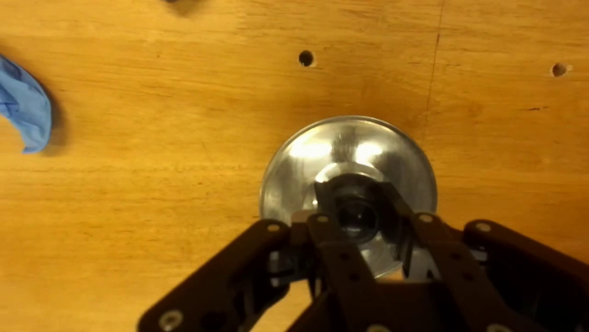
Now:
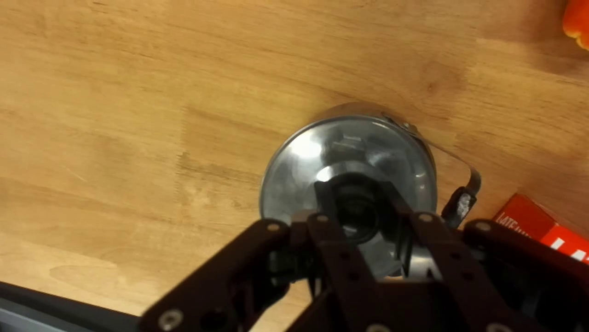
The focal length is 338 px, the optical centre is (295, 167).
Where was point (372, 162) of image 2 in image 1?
moved
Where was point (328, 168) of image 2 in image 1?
moved
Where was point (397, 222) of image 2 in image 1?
on the gripper
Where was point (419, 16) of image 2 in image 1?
out of view
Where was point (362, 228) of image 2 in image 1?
moved
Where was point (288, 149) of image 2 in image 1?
moved
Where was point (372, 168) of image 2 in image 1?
moved
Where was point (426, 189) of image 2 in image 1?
moved
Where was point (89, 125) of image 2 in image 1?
out of view
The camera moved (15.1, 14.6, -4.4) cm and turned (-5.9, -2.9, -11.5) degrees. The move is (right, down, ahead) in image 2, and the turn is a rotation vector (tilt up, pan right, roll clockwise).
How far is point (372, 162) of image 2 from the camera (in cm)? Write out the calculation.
In image 1: it moved, so can't triangulate
Depth by eye ~ 17.7 cm
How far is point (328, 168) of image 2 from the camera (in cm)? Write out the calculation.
In image 1: it moved, so can't triangulate
Depth by eye ~ 17.6 cm
